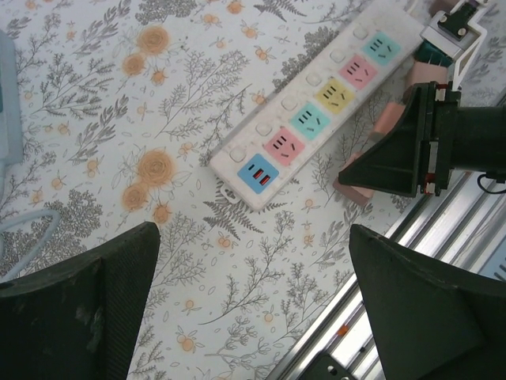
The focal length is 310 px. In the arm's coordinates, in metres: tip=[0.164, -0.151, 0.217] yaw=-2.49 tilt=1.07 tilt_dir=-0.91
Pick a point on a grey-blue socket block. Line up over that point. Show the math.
Grey-blue socket block: at (11, 134)
Where the gripper would land: (258, 243)
Error right in the image ≈ -0.296 m
Error up in the image ≈ 0.124 m
Image right, in the arm's axes = (cos(yaw), sin(yaw)) = (cos(-2.49), sin(-2.49)) = (-0.795, -0.606)
Image up, in the arm's axes = (-sin(yaw), cos(yaw)) = (0.606, -0.795)
Move = error right * image right + error up * image up = -0.296 * (-0.795, -0.606) + 0.124 * (0.606, -0.795) = (0.310, 0.081) m
New position = tip + move = (0.164, -0.151) + (0.310, 0.081) = (0.474, -0.070) m
Length of the move = sqrt(0.310^2 + 0.081^2) = 0.320 m
Lined up to begin with (within 0.02 m)? 0.320 >= 0.02, so no
